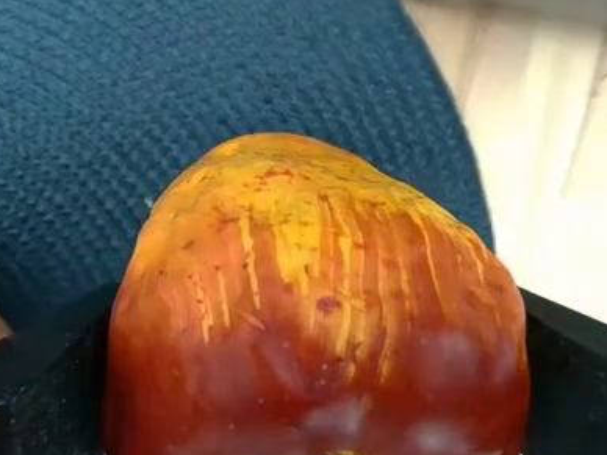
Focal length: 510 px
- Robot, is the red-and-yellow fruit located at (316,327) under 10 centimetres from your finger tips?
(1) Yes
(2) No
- 1
